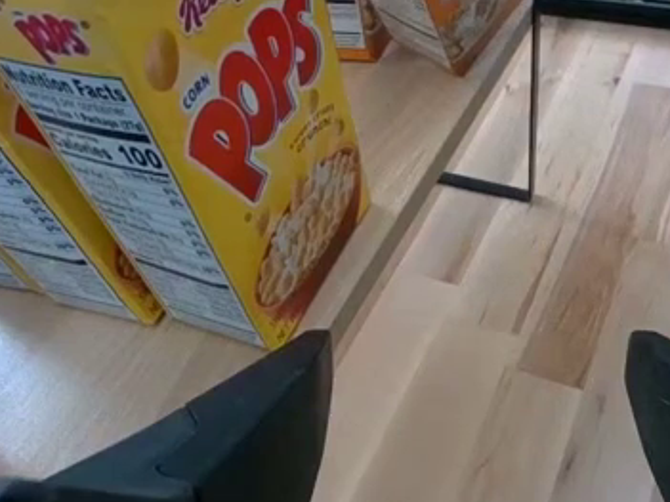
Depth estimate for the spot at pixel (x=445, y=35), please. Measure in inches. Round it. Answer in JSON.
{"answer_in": 10}

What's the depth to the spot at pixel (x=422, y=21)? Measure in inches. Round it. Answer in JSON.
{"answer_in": 10}

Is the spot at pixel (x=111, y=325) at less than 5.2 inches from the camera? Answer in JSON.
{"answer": false}

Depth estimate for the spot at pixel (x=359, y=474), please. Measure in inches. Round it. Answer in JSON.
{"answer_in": 13}

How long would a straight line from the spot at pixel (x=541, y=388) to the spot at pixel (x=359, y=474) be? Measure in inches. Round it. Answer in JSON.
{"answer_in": 4}

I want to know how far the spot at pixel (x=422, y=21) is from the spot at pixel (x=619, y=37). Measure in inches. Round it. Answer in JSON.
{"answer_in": 14}

